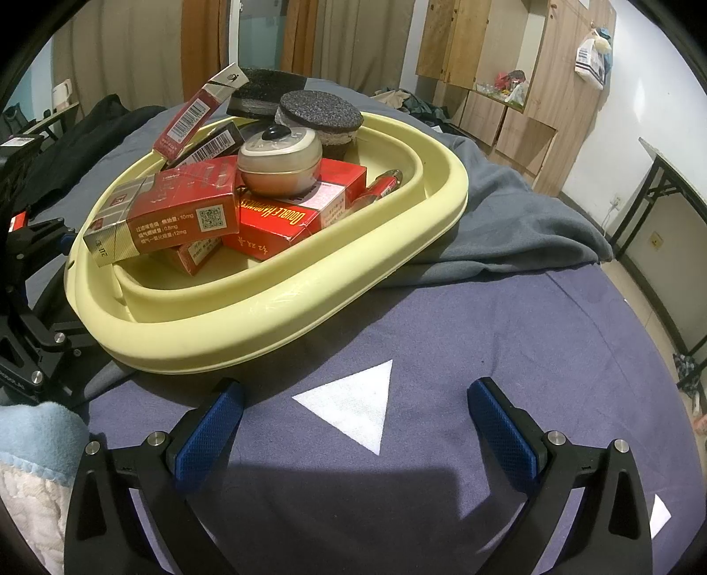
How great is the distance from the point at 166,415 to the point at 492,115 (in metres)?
1.971

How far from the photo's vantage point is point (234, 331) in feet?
0.264

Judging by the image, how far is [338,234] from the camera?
118 millimetres

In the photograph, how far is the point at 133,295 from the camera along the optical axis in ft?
0.323

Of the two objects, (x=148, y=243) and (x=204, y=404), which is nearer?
(x=204, y=404)

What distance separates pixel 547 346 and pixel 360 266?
12.0 centimetres

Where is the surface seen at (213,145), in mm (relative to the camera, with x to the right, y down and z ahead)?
(-97, -106, 152)

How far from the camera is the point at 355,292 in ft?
0.349

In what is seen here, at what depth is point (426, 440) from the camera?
0.331 feet

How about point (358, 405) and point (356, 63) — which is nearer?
point (358, 405)

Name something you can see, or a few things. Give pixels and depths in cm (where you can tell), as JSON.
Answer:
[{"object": "black knob", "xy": [276, 132], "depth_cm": 12.9}, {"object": "pale yellow basin", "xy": [274, 327], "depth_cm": 8.6}, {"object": "dark round block", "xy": [321, 115], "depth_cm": 16.8}, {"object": "light blue sleeve", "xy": [40, 425]}, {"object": "grey cloth", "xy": [508, 226], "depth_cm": 17.1}]

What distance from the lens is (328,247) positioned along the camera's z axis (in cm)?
11.6

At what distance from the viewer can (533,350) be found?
12.8 cm

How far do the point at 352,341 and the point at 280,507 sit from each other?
81 millimetres

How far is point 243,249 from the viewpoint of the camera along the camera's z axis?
0.481ft

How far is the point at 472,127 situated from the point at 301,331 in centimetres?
200.8

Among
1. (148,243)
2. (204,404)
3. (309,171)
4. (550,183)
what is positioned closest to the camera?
(204,404)

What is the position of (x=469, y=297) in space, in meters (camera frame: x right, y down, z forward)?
(0.067, 0.000, 0.150)
